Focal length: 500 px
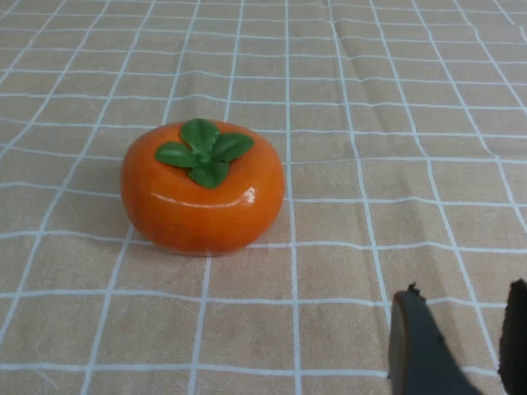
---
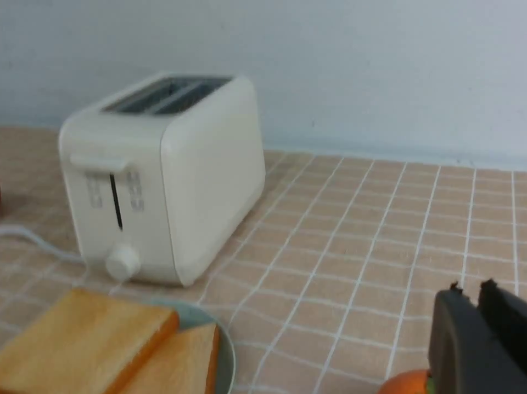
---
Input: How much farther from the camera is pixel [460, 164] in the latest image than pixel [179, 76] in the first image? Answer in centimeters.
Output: 30.0 centimetres
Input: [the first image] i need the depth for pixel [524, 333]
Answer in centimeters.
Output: 9.7 centimetres
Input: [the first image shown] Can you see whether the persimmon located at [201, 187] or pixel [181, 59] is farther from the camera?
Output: pixel [181, 59]
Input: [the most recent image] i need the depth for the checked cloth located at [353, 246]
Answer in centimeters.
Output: 55.4 centimetres
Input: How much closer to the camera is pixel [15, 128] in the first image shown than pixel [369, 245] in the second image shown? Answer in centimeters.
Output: 18.6 centimetres
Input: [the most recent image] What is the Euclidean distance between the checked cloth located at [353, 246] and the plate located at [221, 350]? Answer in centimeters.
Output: 21.2 centimetres
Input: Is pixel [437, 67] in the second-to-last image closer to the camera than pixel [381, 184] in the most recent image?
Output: yep
